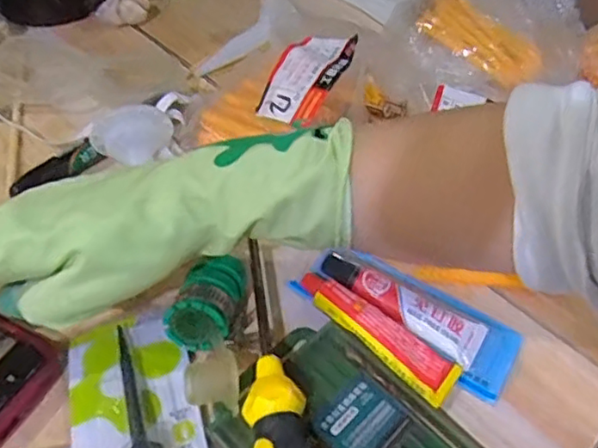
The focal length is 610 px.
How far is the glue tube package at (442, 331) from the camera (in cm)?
33.8
